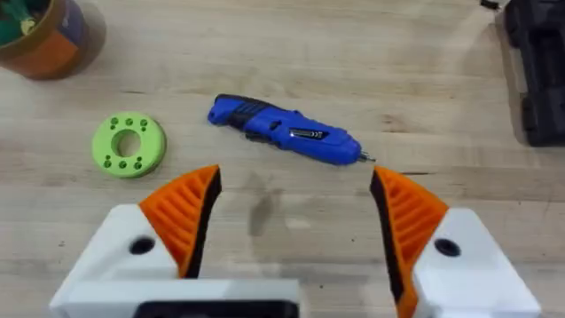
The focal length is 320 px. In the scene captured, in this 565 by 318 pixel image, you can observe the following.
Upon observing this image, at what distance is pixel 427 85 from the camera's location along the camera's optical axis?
476mm

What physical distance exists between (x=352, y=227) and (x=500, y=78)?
32.2 centimetres

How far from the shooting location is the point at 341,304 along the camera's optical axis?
0.413m

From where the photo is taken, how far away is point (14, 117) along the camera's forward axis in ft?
1.440

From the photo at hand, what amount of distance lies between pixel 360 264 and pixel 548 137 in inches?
12.05

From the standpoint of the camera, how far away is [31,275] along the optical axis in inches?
15.87

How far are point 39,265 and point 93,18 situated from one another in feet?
1.128

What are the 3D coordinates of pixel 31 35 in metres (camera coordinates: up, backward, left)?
(0.138, -0.365, 0.282)

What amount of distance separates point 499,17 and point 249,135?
437 mm

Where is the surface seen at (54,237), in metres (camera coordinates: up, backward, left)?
(-0.099, -0.413, 0.287)

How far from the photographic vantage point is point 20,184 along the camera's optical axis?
0.423m

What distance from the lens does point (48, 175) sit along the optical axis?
1.400 ft

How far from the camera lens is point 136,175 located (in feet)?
1.374

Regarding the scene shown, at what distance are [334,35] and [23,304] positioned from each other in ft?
1.771

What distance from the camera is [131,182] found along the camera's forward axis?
0.430m

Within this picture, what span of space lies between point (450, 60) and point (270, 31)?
274 mm

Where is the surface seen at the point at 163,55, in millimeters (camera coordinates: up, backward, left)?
(149, -466, 171)

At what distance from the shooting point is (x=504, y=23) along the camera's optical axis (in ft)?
1.649
